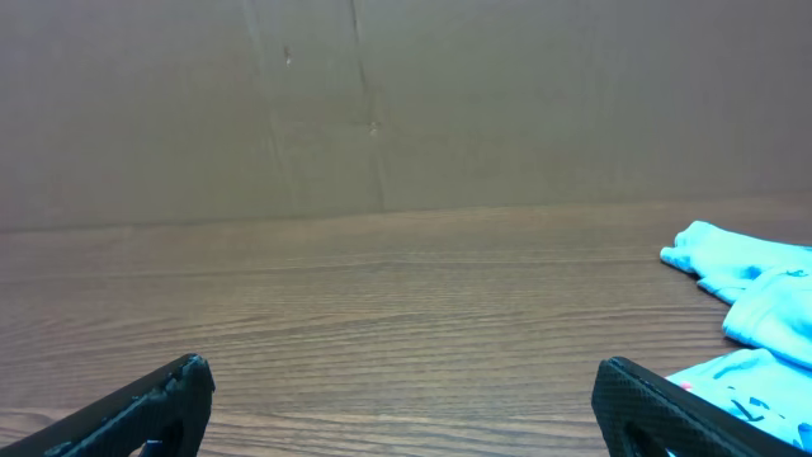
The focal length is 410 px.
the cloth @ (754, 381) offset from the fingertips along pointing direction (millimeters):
145
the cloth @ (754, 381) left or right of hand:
right
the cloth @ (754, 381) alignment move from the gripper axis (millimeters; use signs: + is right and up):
[246, -146]
